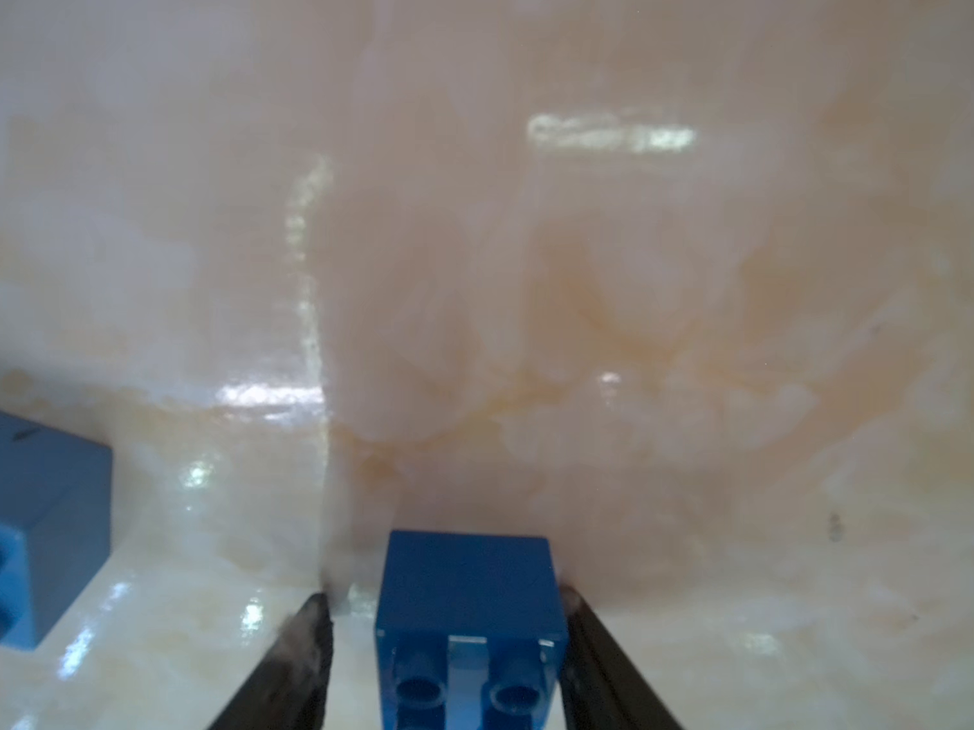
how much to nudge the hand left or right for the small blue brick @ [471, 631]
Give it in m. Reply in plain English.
Relative to the jaws, the side-to-side position of the small blue brick @ [471, 631] is 0.005 m right.
